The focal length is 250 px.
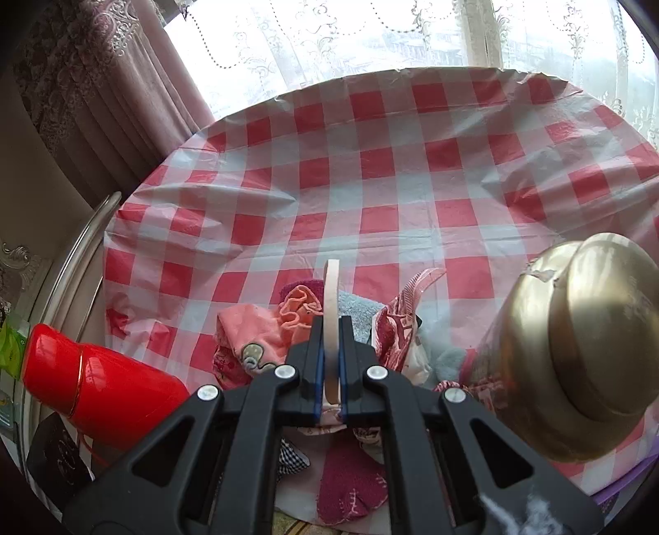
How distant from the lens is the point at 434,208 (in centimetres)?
34.3

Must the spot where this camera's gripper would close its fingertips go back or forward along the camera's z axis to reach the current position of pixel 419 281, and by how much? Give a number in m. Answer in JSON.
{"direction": "forward", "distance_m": 0.071}

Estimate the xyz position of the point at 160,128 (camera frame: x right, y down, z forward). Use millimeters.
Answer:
(-363, -271, 393)

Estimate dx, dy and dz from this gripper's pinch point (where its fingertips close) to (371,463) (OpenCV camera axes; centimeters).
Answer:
(3.2, 14.1, 3.2)

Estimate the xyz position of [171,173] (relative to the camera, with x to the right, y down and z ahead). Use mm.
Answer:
(-318, -163, 407)

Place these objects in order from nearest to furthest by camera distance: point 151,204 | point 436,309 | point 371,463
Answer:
point 371,463
point 436,309
point 151,204

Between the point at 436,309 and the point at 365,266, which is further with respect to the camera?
the point at 365,266

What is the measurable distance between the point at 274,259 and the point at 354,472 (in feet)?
1.003

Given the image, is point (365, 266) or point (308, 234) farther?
point (308, 234)

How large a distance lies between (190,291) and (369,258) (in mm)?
302

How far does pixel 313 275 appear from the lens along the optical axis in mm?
337

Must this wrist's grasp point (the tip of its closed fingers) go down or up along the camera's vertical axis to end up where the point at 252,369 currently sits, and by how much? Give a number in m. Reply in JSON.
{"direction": "down", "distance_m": 0.059}

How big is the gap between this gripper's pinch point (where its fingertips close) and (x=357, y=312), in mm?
129

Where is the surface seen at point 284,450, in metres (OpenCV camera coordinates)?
(-0.042, 0.168, 0.169)

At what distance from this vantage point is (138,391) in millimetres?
186

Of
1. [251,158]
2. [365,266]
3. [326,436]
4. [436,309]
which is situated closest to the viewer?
[326,436]

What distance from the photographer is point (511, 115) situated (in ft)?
0.965

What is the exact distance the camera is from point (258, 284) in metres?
0.358

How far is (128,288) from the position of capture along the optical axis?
320 millimetres

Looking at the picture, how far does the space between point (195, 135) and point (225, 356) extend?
1.634 ft

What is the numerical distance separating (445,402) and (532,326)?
70 mm

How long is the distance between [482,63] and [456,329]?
1.617 feet

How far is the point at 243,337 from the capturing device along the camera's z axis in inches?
8.46

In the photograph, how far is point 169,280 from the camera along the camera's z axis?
36.7 centimetres

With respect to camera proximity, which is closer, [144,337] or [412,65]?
[144,337]

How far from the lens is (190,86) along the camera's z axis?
427 mm

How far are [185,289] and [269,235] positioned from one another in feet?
0.580
